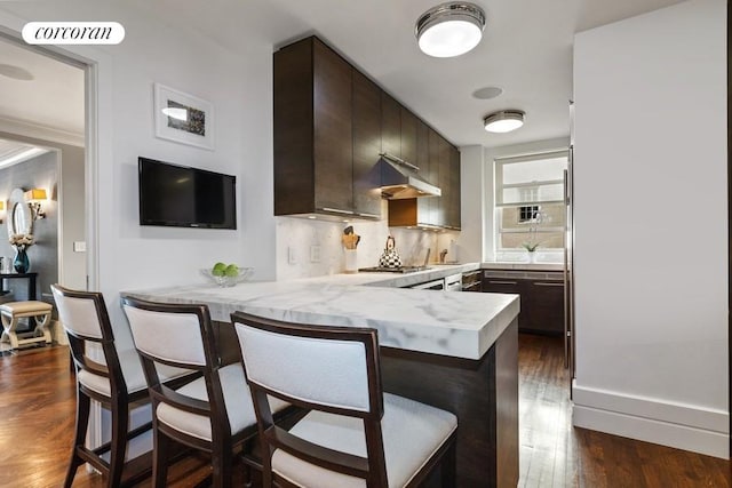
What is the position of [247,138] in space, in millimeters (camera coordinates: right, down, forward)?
(-839, -746, 2580)

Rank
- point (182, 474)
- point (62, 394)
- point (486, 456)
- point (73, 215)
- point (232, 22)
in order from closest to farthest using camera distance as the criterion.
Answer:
point (486, 456) → point (182, 474) → point (232, 22) → point (62, 394) → point (73, 215)

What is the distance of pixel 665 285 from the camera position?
211cm

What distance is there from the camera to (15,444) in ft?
6.83

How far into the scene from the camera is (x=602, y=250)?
7.45 feet

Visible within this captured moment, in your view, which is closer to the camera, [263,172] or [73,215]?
[263,172]

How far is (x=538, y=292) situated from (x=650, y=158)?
249 centimetres

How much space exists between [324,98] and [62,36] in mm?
1341

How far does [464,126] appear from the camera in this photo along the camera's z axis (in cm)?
425

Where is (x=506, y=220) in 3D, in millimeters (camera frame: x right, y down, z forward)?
(2022, -347, 5254)

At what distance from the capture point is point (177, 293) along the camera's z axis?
73.0 inches

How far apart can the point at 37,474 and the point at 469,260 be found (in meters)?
4.77

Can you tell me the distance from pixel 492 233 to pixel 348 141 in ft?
10.9

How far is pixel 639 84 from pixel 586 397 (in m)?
1.93

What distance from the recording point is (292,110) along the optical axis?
2.40 meters

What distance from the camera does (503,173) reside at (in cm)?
525

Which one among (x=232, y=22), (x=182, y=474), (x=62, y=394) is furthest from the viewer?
(x=62, y=394)

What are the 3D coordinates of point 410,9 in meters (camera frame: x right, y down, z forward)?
(0.25, -1.34, 2.09)

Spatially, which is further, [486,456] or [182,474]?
[182,474]

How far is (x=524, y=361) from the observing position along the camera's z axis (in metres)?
3.48

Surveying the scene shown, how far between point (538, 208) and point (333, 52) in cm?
370

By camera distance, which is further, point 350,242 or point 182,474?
point 350,242

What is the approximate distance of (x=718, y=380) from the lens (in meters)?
1.98
